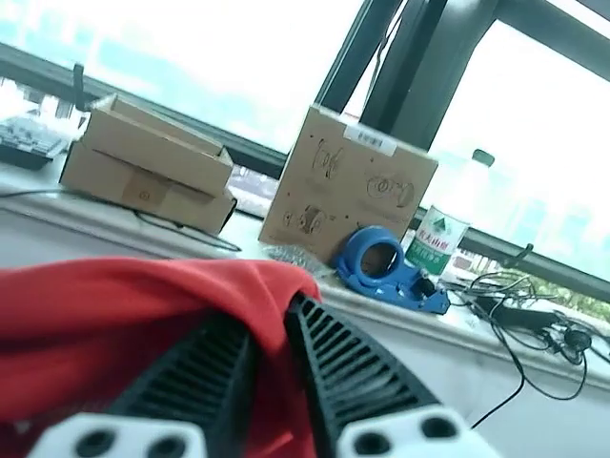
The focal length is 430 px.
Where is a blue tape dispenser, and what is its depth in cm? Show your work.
Location: (405, 286)
Edge pixels: (350, 238), (415, 309)
Size in pixels = sqrt((415 - 350)**2 + (309 - 238)**2) = 96 px
Actual size ~ 14.3 cm
Depth = focal length * actual size / size in pixels = 430 * 14.3 / 96 = 64.1 cm
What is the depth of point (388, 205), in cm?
64.4
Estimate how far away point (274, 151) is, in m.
0.87
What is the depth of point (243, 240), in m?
0.60
